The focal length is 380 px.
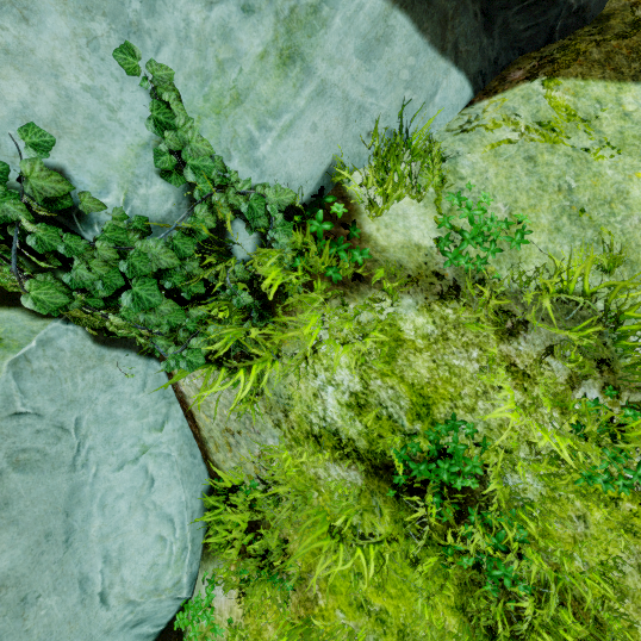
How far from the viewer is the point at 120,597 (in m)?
2.87

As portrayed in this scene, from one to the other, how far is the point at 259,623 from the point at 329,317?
7.48ft

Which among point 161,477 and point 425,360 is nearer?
point 425,360

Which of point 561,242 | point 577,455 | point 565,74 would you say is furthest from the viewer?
point 565,74

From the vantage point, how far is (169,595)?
120 inches

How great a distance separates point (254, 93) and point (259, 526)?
10.4ft

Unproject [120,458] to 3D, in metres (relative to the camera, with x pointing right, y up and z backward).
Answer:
(-1.51, -1.05, -2.88)

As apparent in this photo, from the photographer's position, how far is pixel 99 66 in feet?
6.43

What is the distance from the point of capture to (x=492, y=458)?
253 centimetres

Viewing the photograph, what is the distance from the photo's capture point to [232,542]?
3.19 m

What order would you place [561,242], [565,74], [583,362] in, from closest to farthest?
[583,362] → [561,242] → [565,74]

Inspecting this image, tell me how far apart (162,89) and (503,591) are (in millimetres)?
3584

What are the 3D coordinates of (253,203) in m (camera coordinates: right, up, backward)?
(-0.41, 0.71, -2.34)

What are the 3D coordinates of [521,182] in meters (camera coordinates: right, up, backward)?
(1.35, 0.92, -2.56)

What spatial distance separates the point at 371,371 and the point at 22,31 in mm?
2514

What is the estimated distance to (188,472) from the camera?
326cm

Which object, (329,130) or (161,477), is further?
(161,477)

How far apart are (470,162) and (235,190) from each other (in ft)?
5.27

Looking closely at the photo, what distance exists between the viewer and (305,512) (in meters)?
2.80

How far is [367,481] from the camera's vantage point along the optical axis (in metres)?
2.81

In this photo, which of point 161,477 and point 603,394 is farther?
point 161,477

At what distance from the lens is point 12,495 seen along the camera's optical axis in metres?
2.28

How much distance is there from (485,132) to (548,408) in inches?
74.3
